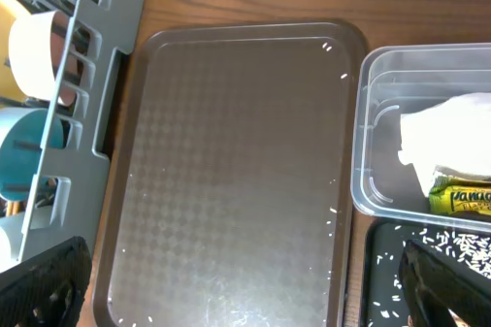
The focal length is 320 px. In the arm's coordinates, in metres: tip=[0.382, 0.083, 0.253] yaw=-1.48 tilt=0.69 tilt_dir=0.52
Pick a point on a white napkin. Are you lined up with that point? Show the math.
White napkin: pixel (483, 133)
Where the gripper would land if lowered vertically: (319, 229)
Offset right in the image ≈ 0.146 m
Offset up in the image ≈ 0.086 m
Image right, in the arm's axes = (cos(yaw), sin(yaw)) = (cos(-1.48), sin(-1.48)) = (0.091, -0.996)
Image up, in the arm's axes = (-sin(yaw), cos(yaw)) = (0.996, 0.091)
Move = offset right · image right + offset up · image up = 0.146 · (0.091, -0.996) + 0.086 · (0.996, 0.091) = (0.099, -0.138) m
Goal = tip + move = (0.382, 0.083) + (0.099, -0.138) = (0.481, -0.055) m
Distance to move = √(0.099² + (-0.138)²) = 0.170 m
Lined up (within 0.02 m)? 0.170 ≥ 0.02, so no
